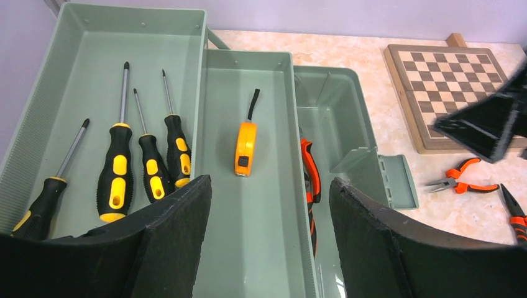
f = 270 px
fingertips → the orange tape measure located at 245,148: 175mm
